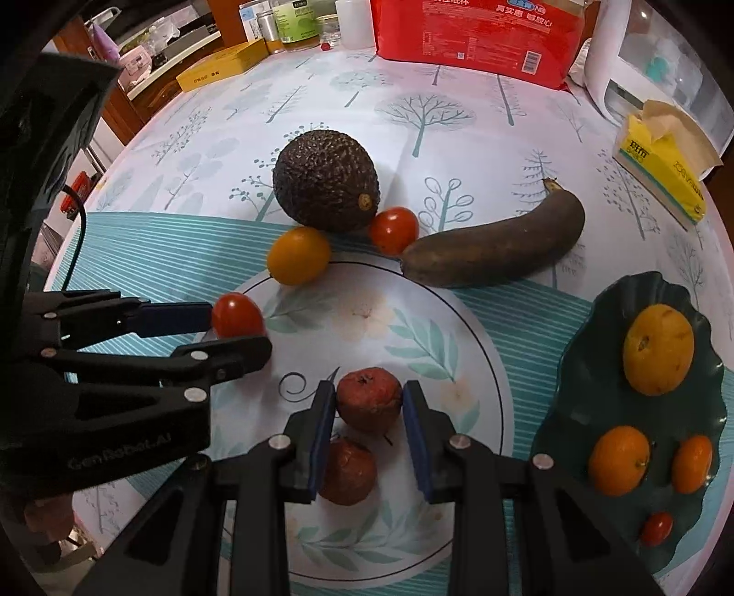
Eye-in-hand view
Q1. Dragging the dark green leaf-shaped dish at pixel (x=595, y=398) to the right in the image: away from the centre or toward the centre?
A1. away from the centre

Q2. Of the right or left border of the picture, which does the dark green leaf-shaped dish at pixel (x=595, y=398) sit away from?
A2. left

